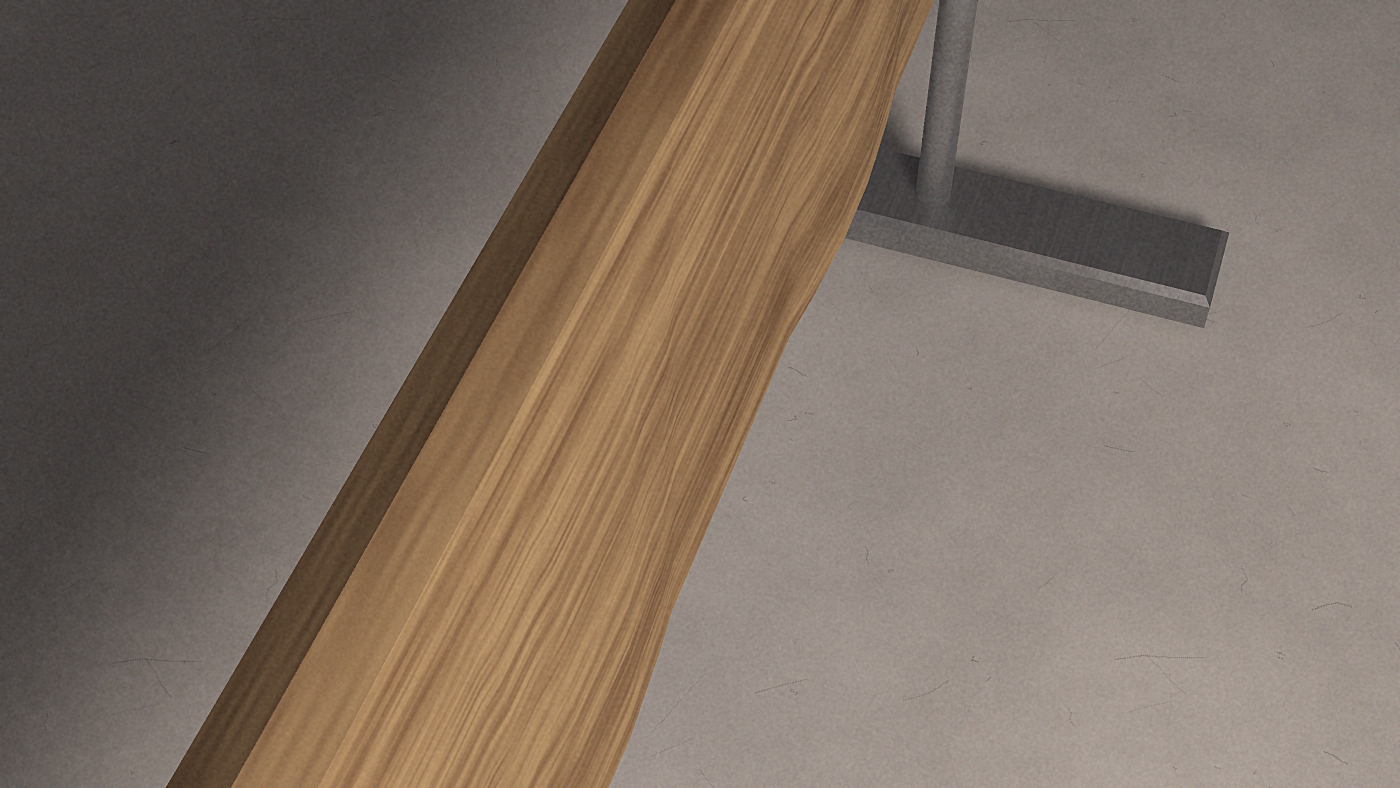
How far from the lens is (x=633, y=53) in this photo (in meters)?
0.268

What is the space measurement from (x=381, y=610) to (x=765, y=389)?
15.1cm

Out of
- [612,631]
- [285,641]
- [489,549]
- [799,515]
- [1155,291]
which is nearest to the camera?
[285,641]

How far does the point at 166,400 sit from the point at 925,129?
212 millimetres

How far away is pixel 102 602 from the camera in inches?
19.72

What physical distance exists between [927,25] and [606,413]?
408 mm

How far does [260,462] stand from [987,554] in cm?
18.3

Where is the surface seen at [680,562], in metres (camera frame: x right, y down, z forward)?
(-0.003, 0.026, 0.324)

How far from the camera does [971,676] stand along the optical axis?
0.490 metres

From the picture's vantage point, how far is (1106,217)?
57.4 cm

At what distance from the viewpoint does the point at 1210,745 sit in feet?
1.571

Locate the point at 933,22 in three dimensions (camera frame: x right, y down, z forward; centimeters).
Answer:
(7.2, -11.5, 64.7)

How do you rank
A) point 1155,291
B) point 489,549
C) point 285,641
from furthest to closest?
point 1155,291, point 489,549, point 285,641

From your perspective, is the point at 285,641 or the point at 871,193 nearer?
the point at 285,641

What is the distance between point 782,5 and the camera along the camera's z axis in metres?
0.303

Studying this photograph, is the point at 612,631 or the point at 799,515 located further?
the point at 799,515

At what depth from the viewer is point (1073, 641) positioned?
0.497 m

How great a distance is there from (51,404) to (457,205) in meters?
0.124

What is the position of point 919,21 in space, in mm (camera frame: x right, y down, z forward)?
(43, -74, 415)

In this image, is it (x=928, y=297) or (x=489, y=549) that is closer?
(x=489, y=549)

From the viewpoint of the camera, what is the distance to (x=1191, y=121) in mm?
618

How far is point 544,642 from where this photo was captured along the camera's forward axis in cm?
26.1

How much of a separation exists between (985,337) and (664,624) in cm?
25.8
